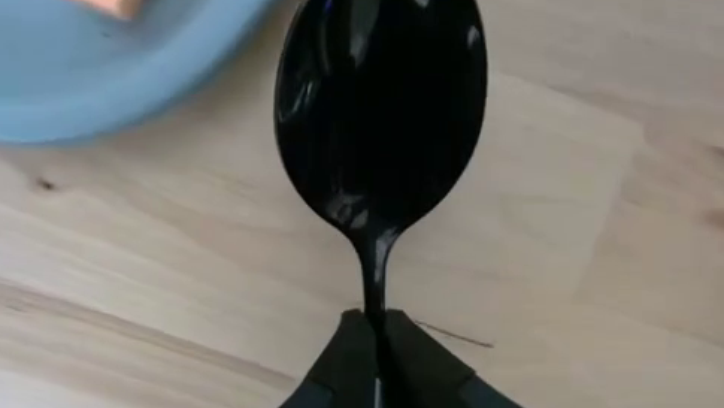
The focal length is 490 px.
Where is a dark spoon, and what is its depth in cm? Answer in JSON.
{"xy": [382, 69], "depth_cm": 8.8}
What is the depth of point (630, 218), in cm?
12.3
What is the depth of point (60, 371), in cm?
13.6
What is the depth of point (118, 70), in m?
0.099
